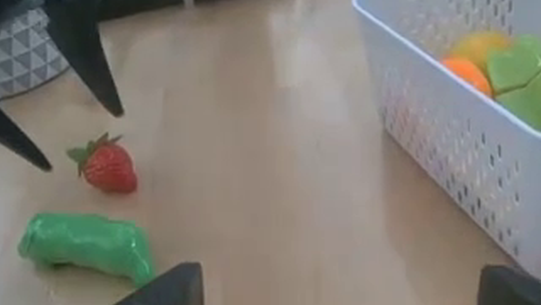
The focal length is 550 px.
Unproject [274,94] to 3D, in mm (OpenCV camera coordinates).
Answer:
(4, -45, 435)

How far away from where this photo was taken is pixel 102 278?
307mm

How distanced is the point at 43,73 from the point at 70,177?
18.0 cm

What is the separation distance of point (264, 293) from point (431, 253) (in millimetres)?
88

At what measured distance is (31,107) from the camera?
1.669 feet

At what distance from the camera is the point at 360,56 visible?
17.94 inches

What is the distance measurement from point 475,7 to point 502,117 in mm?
167

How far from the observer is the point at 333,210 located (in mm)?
312

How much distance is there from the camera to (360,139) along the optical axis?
364mm

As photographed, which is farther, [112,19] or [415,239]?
[112,19]

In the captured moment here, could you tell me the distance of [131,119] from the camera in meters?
0.45

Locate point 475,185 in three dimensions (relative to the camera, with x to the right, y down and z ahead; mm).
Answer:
(101, 16, 263)

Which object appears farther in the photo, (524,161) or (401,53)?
(401,53)

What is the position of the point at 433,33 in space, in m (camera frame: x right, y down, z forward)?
(0.105, -0.076, 0.355)

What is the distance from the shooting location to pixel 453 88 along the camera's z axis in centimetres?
24.2

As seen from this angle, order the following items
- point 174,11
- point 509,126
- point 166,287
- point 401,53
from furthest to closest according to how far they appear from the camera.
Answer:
point 174,11 > point 401,53 > point 509,126 > point 166,287

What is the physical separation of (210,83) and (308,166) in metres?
0.15

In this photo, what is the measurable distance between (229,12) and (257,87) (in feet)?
0.58

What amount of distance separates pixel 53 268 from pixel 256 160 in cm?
14.2

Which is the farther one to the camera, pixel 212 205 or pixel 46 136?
pixel 46 136

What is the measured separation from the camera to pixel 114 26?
2.075ft

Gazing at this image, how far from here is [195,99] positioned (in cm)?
45.7

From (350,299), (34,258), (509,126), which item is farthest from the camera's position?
(34,258)
